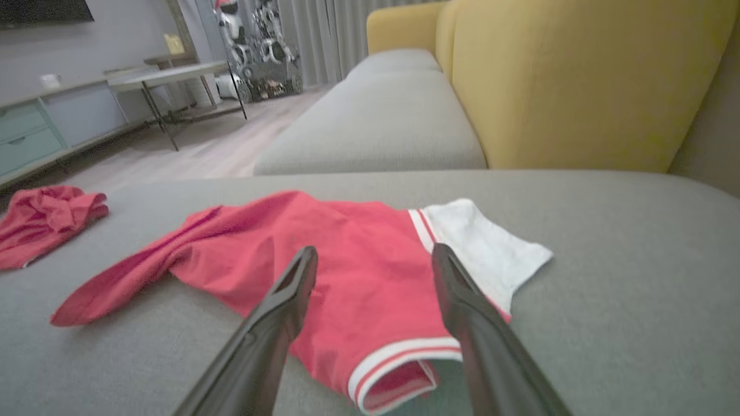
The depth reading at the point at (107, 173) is 1.76 m.
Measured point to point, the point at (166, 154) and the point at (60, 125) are 0.64 m apart.
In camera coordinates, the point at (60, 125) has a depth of 1.71 m.
